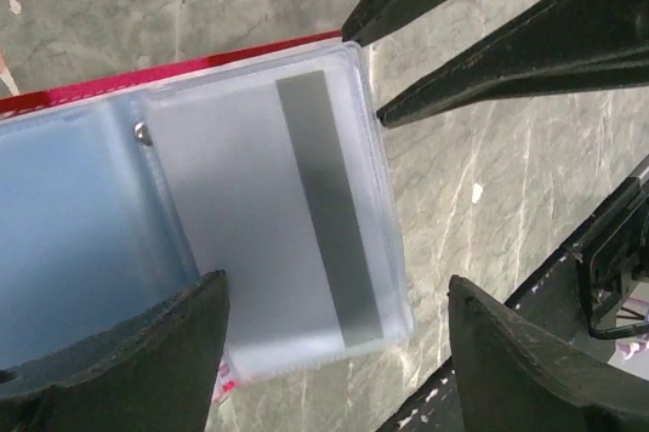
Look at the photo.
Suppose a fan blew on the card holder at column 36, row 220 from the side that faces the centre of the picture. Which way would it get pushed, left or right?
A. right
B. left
B.

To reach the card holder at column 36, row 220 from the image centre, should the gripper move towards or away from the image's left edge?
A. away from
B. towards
B.

